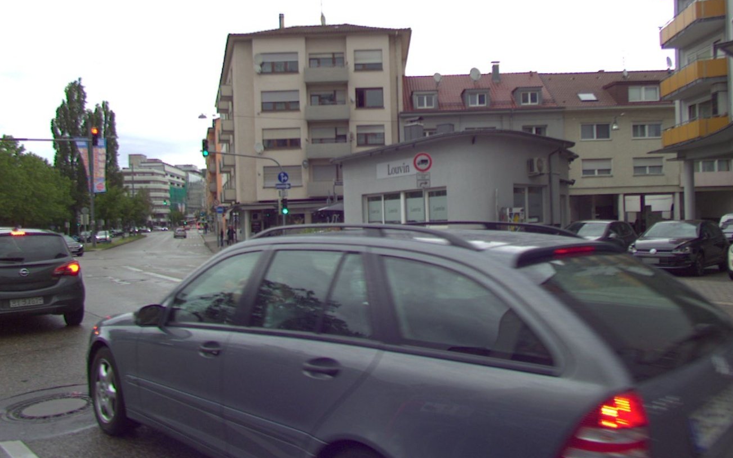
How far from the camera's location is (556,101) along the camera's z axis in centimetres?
4503

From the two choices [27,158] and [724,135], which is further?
[27,158]

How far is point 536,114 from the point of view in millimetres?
43083

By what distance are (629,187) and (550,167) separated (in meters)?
26.4

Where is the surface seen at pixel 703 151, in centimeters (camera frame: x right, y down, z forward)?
(1780, -396, 2946)

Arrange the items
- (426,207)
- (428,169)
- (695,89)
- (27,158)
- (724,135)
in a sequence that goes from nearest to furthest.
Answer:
(428,169) → (426,207) → (724,135) → (695,89) → (27,158)

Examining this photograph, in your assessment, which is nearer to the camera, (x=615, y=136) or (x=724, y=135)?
(x=724, y=135)

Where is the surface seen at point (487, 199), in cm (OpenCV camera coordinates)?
(392, -92, 1807)

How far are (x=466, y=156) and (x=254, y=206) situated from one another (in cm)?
2789

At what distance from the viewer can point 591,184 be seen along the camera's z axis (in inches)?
1713

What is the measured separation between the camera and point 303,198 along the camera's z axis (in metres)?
43.4

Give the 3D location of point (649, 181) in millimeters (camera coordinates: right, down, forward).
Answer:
(22031, -3607, 43397)

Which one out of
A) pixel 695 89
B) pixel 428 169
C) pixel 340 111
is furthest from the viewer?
pixel 340 111

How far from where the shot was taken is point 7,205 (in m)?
66.1

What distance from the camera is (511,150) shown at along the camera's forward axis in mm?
18807

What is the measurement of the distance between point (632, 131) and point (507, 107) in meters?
10.1

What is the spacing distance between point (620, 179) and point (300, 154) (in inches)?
982

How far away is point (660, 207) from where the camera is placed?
5645 centimetres

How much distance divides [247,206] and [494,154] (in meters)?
28.5

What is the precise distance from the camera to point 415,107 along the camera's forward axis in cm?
4446

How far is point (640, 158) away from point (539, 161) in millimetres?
28593

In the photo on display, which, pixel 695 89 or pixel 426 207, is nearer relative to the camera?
pixel 426 207

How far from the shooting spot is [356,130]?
4338cm
